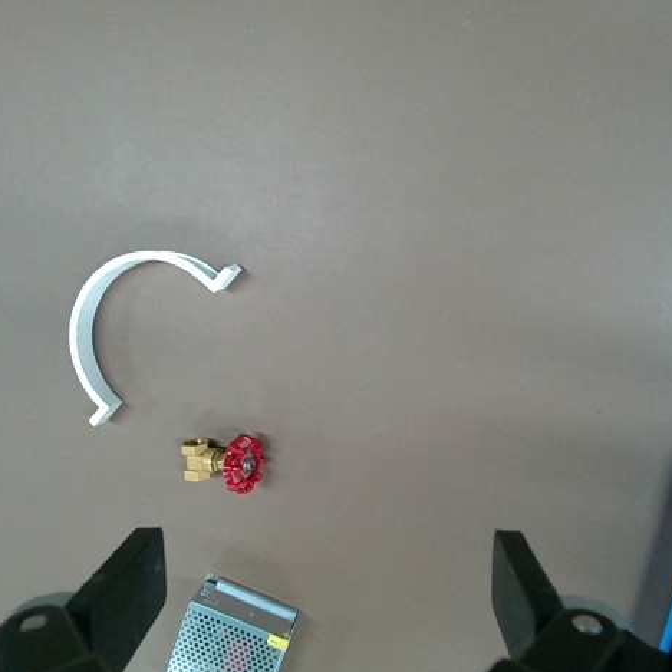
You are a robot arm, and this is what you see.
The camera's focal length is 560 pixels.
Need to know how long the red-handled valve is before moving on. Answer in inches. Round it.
2 in
